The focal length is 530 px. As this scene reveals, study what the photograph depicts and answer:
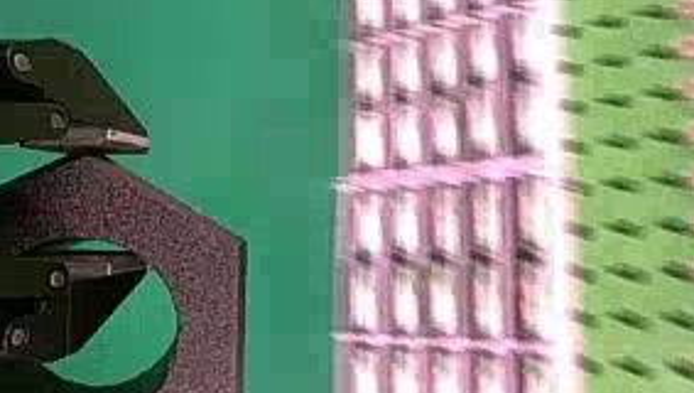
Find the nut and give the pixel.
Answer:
(209, 318)

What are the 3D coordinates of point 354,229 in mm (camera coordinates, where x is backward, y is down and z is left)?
(-569, 35, -8)

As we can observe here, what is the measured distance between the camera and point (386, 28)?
0.599 m

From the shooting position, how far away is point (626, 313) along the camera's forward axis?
56.4 cm

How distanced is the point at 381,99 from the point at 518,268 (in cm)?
23.3

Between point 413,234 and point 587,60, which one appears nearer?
point 413,234

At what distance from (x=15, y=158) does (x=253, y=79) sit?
224mm

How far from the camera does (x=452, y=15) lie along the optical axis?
22.08 inches

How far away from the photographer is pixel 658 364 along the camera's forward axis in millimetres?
540

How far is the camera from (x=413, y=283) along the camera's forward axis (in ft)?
1.721

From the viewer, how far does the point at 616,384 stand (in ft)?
1.823

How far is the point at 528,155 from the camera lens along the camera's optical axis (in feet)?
1.618

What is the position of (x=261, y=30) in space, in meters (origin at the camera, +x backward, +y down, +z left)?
(-0.491, -0.153, 0.079)

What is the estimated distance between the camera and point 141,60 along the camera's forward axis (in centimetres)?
36.9

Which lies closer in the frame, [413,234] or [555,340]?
[555,340]

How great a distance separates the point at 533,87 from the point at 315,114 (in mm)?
220

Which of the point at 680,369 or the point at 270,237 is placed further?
the point at 680,369

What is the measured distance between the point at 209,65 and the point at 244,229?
0.137 m
